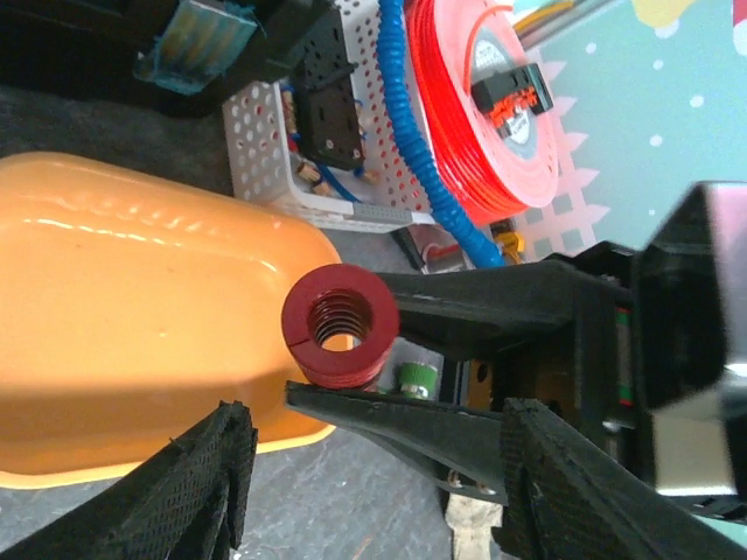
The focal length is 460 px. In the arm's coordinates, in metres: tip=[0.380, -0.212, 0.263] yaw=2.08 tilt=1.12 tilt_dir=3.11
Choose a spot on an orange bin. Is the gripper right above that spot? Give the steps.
Orange bin: pixel (146, 285)
Going straight down, the gripper lands at: (105, 473)
Offset right in the image ≈ 0.017 m
Offset up in the image ≈ 0.125 m
Image right, in the arm's axes = (cos(yaw), sin(yaw)) = (cos(2.08), sin(2.08)) = (-0.487, 0.873)
Image up, in the arm's axes = (-sin(yaw), cos(yaw)) = (-0.873, -0.487)
Move = offset right × image right + offset up × image up = 0.017 × (-0.487, 0.873) + 0.125 × (-0.873, -0.487) = (-0.117, -0.046) m
Target = tip + move = (0.380, -0.212) + (-0.117, -0.046) = (0.263, -0.258) m
Length of the move = √((-0.117)² + (-0.046)²) = 0.126 m
Lined up (within 0.02 m)? 0.126 ≥ 0.02, so no
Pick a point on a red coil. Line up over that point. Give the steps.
Red coil: pixel (339, 298)
Going straight down, the gripper lands at: (105, 473)
Offset right in the image ≈ 0.006 m
Offset up in the image ≈ 0.044 m
Image right, in the arm's axes = (cos(yaw), sin(yaw)) = (cos(2.08), sin(2.08)) = (-0.487, 0.873)
Image up, in the arm's axes = (-sin(yaw), cos(yaw)) = (-0.873, -0.487)
Move = offset right × image right + offset up × image up = 0.006 × (-0.487, 0.873) + 0.044 × (-0.873, -0.487) = (-0.041, -0.016) m
Target = tip + move = (0.380, -0.212) + (-0.041, -0.016) = (0.339, -0.228) m
Length of the move = √((-0.041)² + (-0.016)²) = 0.044 m
Lined up already (within 0.02 m)? 0.044 ≥ 0.02, so no
